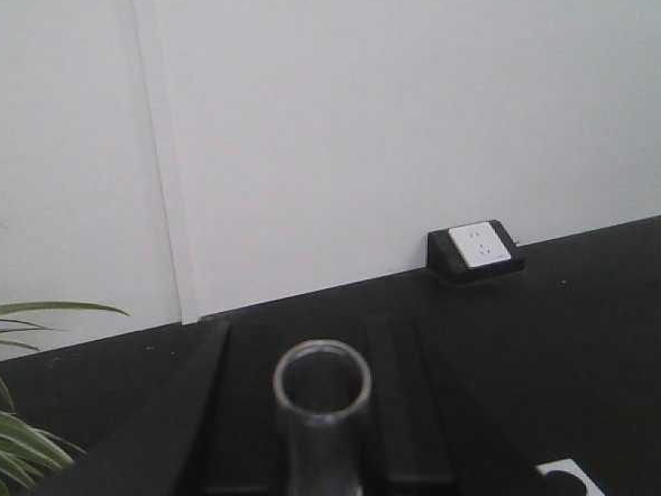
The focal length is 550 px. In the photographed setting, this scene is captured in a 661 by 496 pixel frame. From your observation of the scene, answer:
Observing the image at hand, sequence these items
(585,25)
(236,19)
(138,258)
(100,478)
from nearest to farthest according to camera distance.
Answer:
(100,478), (236,19), (138,258), (585,25)

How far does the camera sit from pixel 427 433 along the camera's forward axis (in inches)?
3.24

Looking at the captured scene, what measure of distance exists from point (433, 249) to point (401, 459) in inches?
36.63

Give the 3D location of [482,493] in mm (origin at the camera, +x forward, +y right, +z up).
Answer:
(70, 18, -30)

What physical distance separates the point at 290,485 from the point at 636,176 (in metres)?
1.25

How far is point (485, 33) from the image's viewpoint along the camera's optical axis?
90.2cm

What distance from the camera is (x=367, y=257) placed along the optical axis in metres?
0.97

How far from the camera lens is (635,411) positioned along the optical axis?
652 millimetres

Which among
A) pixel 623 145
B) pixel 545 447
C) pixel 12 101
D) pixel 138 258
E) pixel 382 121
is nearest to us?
pixel 545 447

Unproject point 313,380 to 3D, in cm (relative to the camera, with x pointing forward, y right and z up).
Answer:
(10.1, -0.3, -2.4)

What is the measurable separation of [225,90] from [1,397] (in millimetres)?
499

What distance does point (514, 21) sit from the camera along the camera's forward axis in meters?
0.92

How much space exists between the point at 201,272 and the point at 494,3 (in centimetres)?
63.5

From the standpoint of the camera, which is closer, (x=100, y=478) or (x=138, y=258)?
(x=100, y=478)

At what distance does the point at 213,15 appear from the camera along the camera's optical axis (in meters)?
0.73

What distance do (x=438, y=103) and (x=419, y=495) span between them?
897 millimetres

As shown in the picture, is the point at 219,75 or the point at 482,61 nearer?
the point at 219,75

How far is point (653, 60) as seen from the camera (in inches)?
41.61

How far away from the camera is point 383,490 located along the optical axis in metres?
0.08

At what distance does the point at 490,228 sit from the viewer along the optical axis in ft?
3.32

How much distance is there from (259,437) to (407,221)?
2.969 feet

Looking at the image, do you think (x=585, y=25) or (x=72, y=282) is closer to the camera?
(x=72, y=282)

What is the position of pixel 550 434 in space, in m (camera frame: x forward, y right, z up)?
(0.622, 0.238, -0.202)
